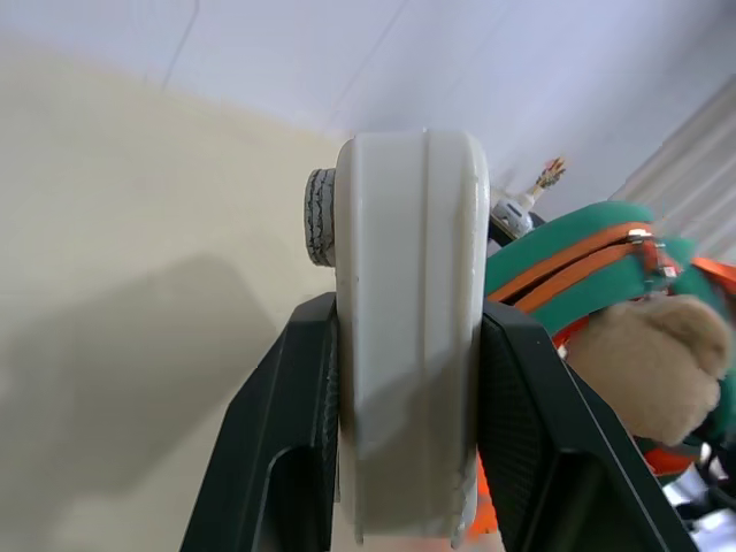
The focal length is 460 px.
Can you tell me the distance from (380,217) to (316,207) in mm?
21

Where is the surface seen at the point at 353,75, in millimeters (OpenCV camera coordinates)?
(-17, -254, 566)

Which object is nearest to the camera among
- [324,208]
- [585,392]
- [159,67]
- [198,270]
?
[585,392]

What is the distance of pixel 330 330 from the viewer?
7.7cm

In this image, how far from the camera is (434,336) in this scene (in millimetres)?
79

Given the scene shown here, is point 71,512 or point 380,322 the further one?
point 71,512

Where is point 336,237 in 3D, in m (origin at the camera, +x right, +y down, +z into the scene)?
(-0.006, -0.007, 0.083)

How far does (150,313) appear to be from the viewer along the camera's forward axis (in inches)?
8.59

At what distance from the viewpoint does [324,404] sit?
6.4cm

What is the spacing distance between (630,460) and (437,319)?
3.5 centimetres

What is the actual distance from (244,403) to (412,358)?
2.9cm

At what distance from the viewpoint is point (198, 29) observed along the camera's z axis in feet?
1.346

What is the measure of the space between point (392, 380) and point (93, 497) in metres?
0.131

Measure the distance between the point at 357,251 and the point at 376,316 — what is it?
0.039ft

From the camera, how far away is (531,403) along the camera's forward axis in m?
0.063

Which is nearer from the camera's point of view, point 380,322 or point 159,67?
point 380,322

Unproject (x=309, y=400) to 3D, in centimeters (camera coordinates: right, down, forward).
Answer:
(-0.8, 1.7, 6.4)

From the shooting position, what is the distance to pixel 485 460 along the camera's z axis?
0.261 feet

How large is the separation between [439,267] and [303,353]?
28 mm

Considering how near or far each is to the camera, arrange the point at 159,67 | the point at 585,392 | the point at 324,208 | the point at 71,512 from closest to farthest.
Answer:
the point at 585,392 < the point at 324,208 < the point at 71,512 < the point at 159,67

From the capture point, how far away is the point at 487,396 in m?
0.079

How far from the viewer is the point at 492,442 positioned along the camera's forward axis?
0.076 meters

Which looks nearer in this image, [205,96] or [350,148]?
[350,148]
